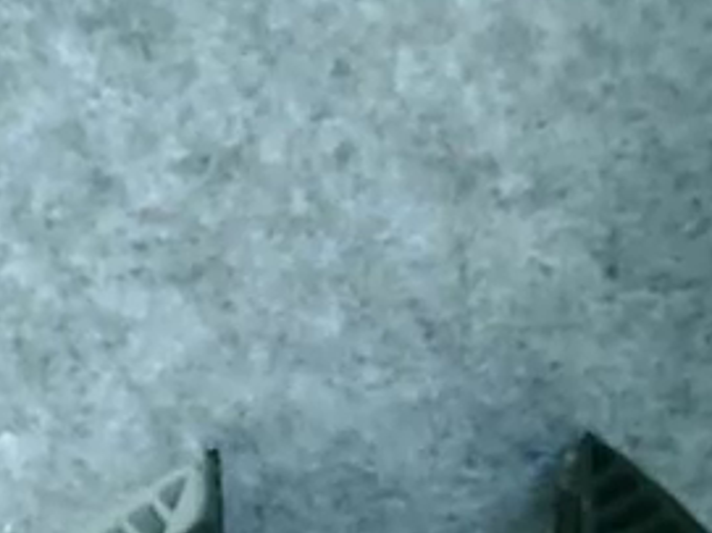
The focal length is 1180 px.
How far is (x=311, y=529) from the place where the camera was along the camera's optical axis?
120 millimetres

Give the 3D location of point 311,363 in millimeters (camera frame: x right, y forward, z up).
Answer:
(-4, 116, -10)

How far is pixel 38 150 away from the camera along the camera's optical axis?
11.6 centimetres

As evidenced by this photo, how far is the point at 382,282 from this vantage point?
0.11m

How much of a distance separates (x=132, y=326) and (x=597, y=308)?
0.05m

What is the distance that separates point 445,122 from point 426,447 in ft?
0.11

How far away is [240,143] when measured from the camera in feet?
0.37

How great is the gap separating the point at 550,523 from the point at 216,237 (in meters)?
0.04

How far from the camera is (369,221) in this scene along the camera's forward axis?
113 mm

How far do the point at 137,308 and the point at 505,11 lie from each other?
45 millimetres

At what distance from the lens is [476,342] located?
4.55 inches

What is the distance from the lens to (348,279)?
0.11 m

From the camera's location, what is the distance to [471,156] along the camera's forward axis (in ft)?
0.36

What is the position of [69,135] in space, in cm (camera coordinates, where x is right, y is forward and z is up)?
(-2.8, 11.5, 1.3)

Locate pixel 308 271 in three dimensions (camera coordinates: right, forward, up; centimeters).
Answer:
(-0.5, 11.5, -0.1)

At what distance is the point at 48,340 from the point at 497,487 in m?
0.05

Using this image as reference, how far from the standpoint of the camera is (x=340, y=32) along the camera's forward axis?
0.363 ft

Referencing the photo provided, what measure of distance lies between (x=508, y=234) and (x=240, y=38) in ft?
0.10
